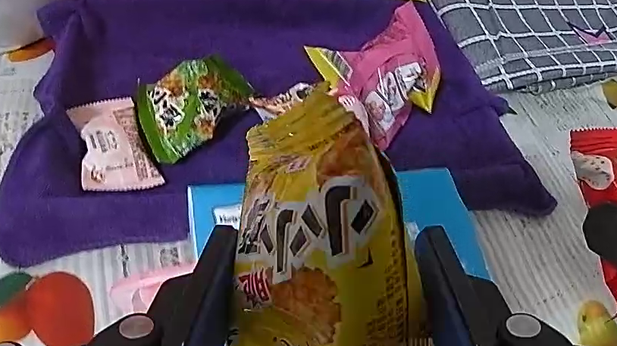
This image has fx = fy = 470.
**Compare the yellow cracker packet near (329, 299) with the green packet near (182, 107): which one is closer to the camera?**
the yellow cracker packet

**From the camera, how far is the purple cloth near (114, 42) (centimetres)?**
approx. 35.7 cm

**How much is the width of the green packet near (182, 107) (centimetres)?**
approx. 5.2 cm

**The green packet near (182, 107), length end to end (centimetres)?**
approx. 7.7 cm

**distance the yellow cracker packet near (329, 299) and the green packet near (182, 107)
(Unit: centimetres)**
approx. 23.7 cm

